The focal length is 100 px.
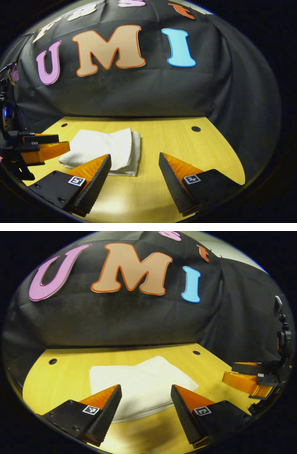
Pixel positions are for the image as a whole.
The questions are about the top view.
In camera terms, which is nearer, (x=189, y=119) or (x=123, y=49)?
(x=123, y=49)

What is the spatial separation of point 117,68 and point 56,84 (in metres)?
0.436

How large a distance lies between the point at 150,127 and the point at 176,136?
0.157 meters

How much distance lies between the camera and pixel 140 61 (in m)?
0.457

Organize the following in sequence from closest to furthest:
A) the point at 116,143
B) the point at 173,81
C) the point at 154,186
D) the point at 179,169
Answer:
1. the point at 179,169
2. the point at 154,186
3. the point at 116,143
4. the point at 173,81

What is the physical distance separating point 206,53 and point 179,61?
218 mm

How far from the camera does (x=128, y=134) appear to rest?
1.264ft

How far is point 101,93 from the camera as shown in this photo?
0.522m

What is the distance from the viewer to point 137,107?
579 mm

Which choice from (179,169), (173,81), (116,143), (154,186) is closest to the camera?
(179,169)

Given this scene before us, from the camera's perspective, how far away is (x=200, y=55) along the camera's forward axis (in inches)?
17.23

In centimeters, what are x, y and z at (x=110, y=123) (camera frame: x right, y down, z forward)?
(-23.9, 8.6, 59.0)

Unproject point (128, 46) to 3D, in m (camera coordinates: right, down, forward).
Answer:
(-0.084, -0.381, 0.402)

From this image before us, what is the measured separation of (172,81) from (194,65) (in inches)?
7.11

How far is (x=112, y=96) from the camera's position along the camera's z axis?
0.540 metres

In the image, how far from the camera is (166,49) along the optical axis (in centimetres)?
43.5

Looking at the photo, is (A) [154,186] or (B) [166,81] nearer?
(A) [154,186]

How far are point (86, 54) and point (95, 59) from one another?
69 mm

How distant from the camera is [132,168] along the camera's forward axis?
0.864ft

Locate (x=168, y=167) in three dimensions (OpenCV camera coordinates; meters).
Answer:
(0.028, 0.080, 0.108)

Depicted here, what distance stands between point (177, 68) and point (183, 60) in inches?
2.82

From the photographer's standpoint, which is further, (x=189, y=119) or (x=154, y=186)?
(x=189, y=119)

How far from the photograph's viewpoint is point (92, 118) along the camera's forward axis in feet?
2.163
